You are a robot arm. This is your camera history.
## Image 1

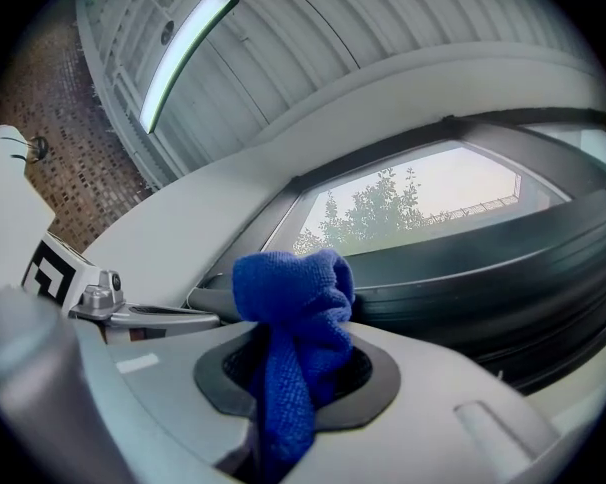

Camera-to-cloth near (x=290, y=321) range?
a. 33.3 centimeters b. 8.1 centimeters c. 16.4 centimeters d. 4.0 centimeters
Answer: b.
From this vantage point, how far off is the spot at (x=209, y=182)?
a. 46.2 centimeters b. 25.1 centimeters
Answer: a.
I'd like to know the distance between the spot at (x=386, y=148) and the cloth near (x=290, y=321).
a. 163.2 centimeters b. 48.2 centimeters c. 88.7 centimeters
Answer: c.
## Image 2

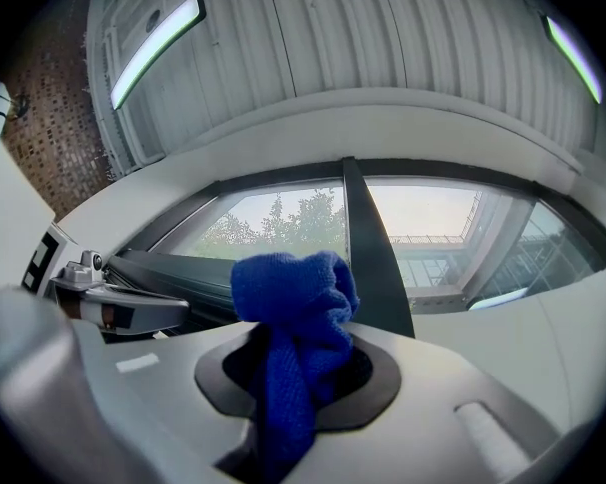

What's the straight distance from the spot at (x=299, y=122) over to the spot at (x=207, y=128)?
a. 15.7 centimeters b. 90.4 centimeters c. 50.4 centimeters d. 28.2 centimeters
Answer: b.
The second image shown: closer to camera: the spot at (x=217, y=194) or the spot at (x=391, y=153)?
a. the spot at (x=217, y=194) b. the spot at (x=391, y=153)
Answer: b.
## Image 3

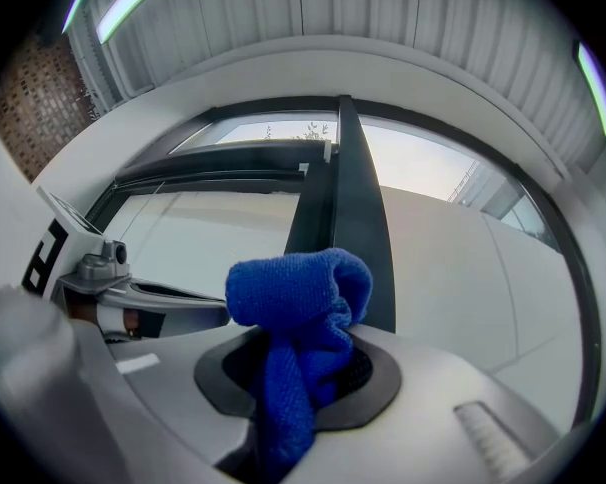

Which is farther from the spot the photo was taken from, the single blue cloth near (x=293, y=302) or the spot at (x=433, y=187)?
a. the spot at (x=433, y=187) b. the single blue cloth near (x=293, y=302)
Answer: a.
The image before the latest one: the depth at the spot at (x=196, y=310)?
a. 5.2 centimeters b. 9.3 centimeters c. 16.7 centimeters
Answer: c.
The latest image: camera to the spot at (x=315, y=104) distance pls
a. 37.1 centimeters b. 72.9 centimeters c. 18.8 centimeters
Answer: b.
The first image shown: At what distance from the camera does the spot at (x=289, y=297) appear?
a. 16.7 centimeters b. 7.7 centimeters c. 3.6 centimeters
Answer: b.
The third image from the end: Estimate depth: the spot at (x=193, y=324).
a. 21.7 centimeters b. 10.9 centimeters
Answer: b.
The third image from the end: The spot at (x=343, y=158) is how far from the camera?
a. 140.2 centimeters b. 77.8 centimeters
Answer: b.
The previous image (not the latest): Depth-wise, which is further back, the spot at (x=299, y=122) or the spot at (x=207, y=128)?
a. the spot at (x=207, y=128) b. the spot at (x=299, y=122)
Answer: a.
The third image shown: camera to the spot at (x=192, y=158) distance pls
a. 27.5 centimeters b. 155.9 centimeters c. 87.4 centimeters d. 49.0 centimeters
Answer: a.
